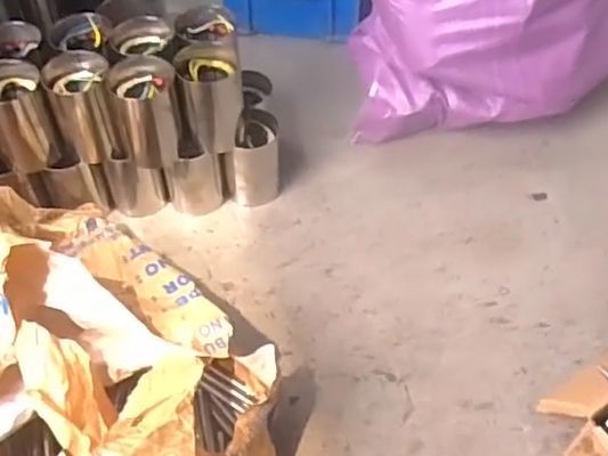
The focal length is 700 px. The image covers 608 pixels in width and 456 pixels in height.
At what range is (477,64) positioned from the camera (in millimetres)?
1078

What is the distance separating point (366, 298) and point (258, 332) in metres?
0.164

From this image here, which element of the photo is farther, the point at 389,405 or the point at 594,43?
the point at 594,43

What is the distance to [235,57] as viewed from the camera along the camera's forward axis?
0.983m

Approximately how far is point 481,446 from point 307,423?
0.717 ft

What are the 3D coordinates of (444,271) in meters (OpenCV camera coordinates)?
(0.209, 0.066, 1.056)

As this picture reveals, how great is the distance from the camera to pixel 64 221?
3.009 ft

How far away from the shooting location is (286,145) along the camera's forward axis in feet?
3.966

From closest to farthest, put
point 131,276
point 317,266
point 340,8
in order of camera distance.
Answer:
point 131,276, point 317,266, point 340,8

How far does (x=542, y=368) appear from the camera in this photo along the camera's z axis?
0.945 metres

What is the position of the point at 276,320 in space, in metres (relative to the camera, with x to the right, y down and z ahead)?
(-0.039, 0.130, 0.984)

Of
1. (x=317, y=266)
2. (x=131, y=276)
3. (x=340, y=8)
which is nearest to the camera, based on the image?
(x=131, y=276)

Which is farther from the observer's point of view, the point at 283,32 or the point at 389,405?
the point at 283,32

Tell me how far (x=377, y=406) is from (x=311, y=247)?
0.885ft

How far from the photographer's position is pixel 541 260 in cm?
106.6

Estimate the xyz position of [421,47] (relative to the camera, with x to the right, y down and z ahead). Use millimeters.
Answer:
(179, -276, 1079)

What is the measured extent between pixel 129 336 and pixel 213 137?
14.36 inches

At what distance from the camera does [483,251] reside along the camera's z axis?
108.3 centimetres

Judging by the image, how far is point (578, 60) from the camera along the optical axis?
109.7 cm

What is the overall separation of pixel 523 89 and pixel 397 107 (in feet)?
0.636

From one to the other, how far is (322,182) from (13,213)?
48.7 centimetres

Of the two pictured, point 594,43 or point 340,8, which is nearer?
point 594,43

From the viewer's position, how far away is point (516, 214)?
112.0cm
